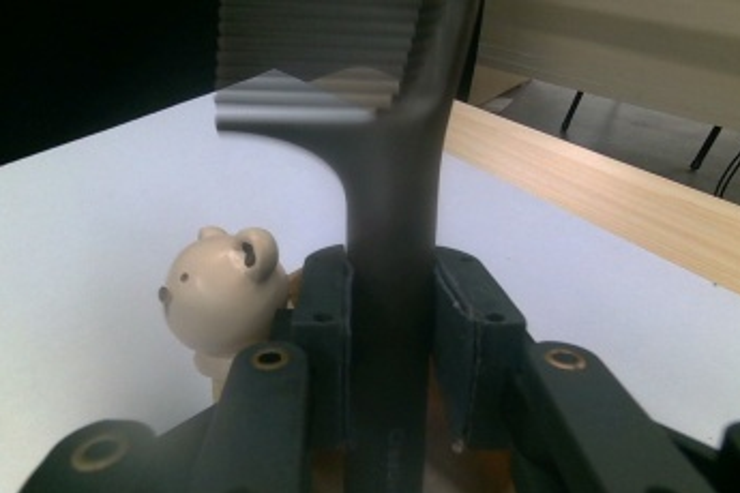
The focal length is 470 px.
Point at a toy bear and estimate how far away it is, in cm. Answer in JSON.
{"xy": [222, 294], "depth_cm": 8.9}
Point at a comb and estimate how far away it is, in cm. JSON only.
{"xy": [339, 69], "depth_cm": 8.3}
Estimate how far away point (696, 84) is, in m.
1.117
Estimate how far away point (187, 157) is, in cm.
34.3
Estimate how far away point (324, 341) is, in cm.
7.3
